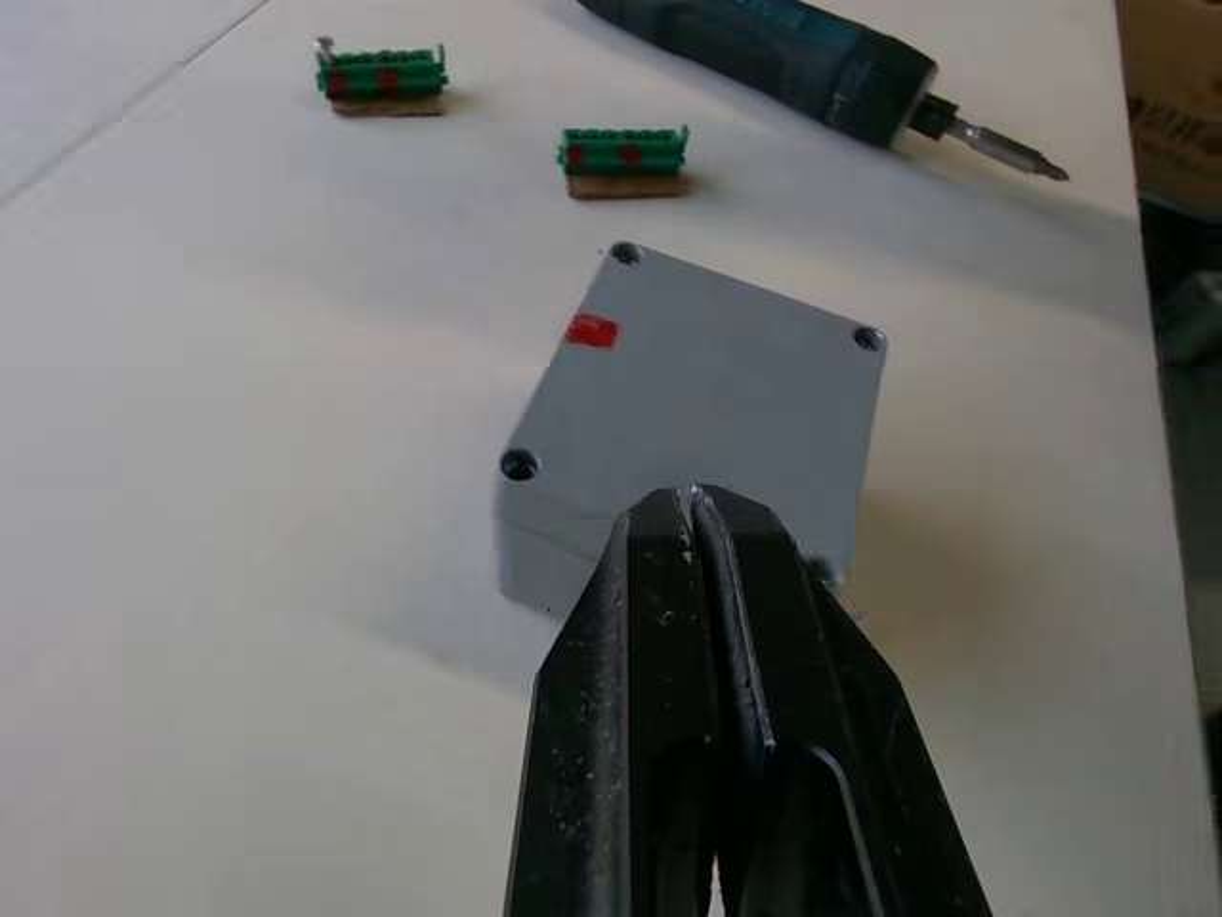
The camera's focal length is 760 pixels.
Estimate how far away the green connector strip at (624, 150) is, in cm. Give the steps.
True size ≈ 4.7 cm
Edge pixels: (558, 152), (684, 150)
Size in pixels = √((684 − 558)² + (152 − 150)²) = 126 px
Distance = focal length × true size / size in pixels = 760 × 4.7 / 126 = 28.3 cm
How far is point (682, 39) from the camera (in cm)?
32.4
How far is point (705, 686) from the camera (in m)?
0.061
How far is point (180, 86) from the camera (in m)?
0.284
